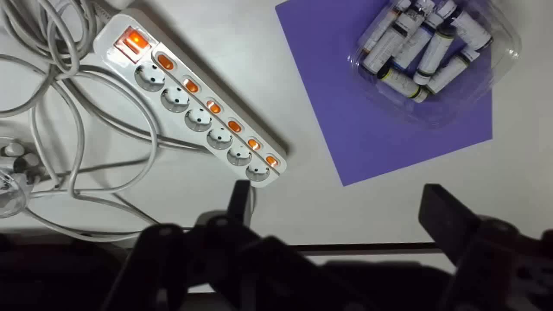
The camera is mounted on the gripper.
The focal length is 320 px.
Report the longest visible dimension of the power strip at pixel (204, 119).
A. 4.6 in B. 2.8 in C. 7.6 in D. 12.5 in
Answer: D.
